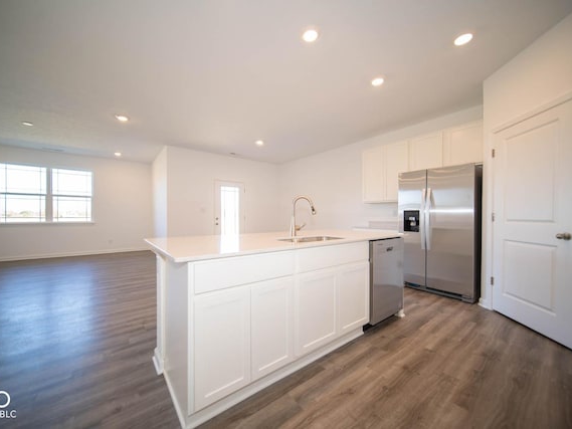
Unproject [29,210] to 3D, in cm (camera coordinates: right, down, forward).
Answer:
(-640, -10, 516)

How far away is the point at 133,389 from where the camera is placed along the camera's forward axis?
138 centimetres

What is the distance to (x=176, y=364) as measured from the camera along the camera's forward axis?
129 centimetres

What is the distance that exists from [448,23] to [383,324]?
2.75 metres

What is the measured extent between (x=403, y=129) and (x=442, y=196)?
163cm

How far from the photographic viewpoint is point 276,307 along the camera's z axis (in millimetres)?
1467

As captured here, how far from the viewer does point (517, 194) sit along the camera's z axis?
2363 mm

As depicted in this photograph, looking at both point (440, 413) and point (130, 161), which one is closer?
point (440, 413)

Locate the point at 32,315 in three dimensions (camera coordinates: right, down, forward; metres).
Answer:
(-2.83, 1.13, 2.31)

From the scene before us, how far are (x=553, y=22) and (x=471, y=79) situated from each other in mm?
704

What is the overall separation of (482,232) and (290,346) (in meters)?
2.85

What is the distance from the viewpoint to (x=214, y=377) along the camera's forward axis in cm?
120

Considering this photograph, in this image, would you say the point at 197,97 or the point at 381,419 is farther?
the point at 197,97

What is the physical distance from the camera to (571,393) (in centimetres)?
145

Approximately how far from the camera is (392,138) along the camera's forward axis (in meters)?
4.24

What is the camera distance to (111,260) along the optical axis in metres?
5.14

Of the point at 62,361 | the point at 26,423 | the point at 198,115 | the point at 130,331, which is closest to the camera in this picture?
the point at 26,423

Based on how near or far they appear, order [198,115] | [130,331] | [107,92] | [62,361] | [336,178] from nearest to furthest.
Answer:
[62,361] < [130,331] < [107,92] < [198,115] < [336,178]

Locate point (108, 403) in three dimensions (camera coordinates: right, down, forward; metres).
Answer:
(-1.07, 1.13, 1.26)

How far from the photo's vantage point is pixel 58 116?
11.0 ft

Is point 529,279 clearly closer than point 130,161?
Yes

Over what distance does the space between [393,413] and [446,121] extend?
3.95 meters

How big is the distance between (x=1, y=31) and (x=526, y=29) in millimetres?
4513
